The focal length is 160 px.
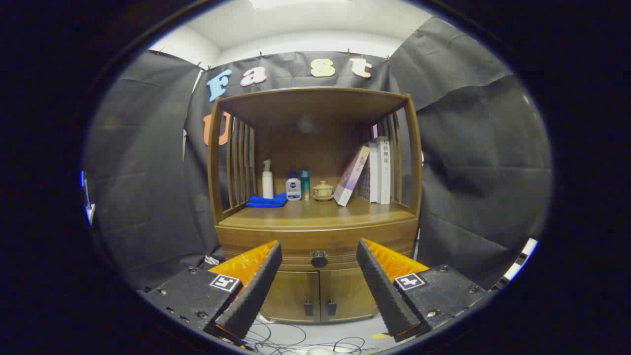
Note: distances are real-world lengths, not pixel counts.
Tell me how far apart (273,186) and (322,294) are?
0.553 m

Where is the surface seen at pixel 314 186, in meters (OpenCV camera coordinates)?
(-0.024, 0.035, 0.716)

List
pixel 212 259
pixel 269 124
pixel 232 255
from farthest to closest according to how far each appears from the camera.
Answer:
pixel 212 259 → pixel 269 124 → pixel 232 255

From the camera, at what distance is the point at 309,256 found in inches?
13.71

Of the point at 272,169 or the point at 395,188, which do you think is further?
the point at 272,169

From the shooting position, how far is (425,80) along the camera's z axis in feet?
2.224

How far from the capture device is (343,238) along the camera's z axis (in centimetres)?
35.3

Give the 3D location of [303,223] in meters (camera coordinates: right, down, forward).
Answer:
(-0.042, 0.127, 0.389)

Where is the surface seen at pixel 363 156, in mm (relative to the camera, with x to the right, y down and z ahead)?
(153, -96, 539)

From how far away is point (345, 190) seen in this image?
21.30 inches

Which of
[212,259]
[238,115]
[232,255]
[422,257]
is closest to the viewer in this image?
[232,255]

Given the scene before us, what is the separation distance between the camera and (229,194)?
0.434 meters

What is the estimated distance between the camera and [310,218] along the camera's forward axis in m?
0.431

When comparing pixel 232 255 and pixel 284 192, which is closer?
pixel 232 255

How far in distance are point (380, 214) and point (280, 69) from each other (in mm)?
1401

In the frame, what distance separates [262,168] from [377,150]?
19.73 inches

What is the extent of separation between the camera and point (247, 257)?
0.329 feet

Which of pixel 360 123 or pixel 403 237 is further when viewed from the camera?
pixel 360 123

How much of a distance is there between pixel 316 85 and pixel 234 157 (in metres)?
0.984

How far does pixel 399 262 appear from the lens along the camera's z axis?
89 millimetres

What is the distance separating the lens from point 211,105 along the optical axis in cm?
92.1

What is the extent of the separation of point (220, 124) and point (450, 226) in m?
1.186

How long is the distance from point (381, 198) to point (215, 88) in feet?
5.132
